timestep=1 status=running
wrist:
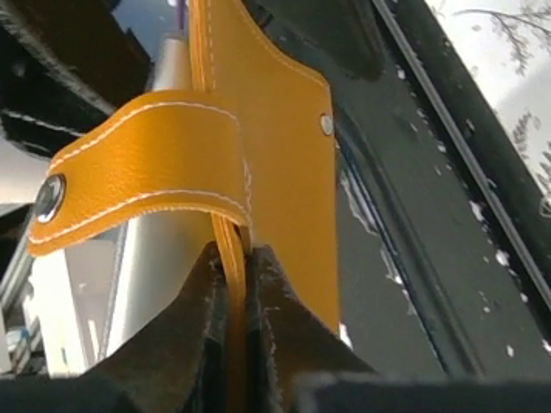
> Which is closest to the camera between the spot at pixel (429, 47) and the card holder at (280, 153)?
the card holder at (280, 153)
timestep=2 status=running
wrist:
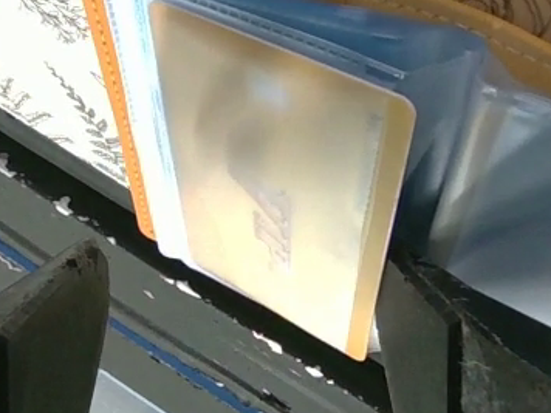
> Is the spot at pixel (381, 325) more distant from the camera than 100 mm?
yes
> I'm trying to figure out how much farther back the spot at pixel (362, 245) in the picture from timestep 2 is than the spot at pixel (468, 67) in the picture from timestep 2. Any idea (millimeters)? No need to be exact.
31 mm
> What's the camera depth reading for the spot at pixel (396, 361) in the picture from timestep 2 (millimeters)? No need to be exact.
134 mm
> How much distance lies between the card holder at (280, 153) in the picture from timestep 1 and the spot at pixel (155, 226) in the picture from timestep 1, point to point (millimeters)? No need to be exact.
46 mm
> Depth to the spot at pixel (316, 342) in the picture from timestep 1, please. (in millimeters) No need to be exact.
90 mm
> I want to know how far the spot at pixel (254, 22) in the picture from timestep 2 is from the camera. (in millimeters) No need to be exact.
114 mm
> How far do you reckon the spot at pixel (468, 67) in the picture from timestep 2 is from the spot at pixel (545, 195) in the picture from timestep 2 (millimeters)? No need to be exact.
25 mm
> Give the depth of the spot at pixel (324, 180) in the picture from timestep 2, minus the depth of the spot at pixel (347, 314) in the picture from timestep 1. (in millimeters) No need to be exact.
-277 mm
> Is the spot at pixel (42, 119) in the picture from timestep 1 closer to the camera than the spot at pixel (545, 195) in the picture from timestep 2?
no
